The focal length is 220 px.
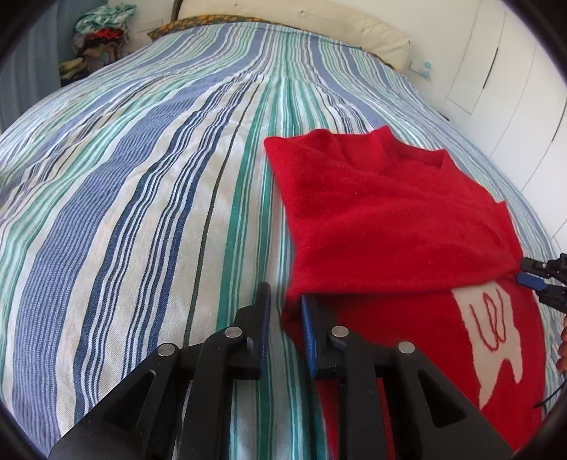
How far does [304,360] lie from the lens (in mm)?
86

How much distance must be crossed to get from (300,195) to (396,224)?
7.0 centimetres

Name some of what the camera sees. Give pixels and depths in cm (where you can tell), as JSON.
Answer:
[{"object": "cream pillow", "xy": [301, 21]}, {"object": "small red knit sweater", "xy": [382, 219], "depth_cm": 13.6}]

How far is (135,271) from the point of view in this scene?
0.307 feet

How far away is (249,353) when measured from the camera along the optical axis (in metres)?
0.069

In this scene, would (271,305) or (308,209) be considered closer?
(271,305)

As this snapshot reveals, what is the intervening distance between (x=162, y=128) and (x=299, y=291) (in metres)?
0.206

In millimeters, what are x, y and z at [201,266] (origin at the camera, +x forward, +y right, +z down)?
(104, -39, 16)

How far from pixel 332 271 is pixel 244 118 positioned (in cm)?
19.9

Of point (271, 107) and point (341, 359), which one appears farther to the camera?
point (271, 107)

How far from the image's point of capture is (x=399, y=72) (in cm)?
106.6

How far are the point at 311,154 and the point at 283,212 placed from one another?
0.217 feet

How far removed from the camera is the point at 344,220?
130mm

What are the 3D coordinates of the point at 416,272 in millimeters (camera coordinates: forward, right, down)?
(118, 87, 24)

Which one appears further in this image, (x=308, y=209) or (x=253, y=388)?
(x=308, y=209)

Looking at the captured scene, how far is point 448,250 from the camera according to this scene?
0.425 ft

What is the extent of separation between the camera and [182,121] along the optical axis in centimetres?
19.6

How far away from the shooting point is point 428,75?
1167 millimetres
